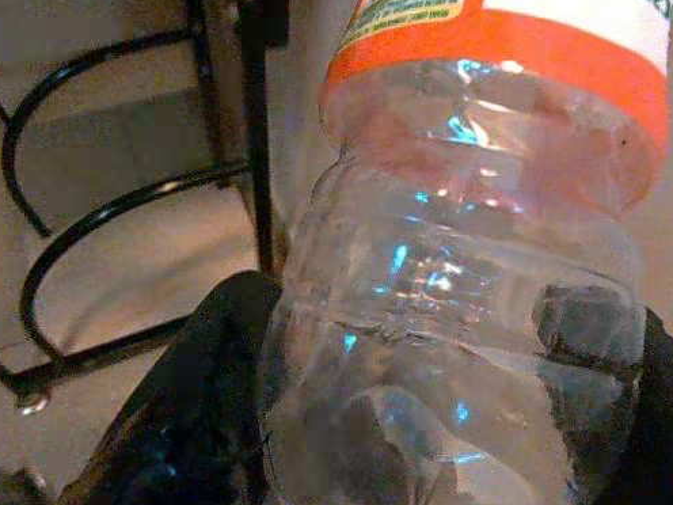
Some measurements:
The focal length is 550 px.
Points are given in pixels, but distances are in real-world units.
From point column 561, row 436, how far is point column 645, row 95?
4.6 centimetres
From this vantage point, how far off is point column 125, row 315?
75.8 centimetres
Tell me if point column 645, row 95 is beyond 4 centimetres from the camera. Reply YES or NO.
YES
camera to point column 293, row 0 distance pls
42.3 centimetres
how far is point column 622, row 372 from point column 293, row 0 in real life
41.6 centimetres
